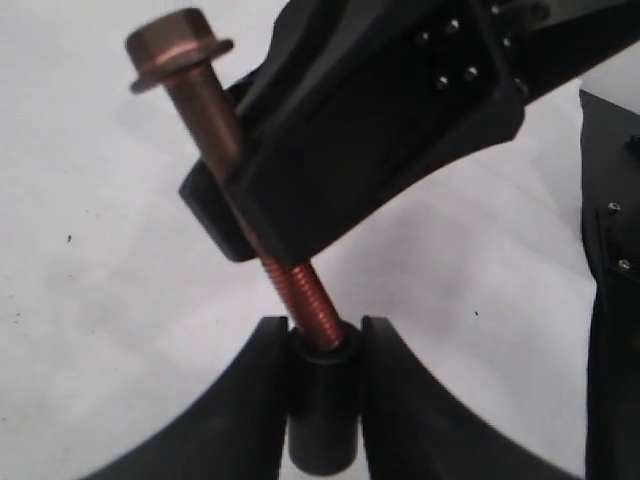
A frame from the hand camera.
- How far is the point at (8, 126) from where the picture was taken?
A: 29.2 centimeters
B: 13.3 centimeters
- A
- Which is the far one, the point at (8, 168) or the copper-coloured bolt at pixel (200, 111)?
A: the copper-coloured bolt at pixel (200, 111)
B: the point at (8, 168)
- B
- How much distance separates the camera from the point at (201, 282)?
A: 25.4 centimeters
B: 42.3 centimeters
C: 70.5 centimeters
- A
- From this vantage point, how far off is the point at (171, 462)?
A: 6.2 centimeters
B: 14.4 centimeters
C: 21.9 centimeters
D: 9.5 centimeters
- A
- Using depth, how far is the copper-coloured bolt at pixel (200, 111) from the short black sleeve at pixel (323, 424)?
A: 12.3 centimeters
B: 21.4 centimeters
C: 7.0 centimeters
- C
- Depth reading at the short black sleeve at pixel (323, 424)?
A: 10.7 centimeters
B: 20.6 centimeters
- A
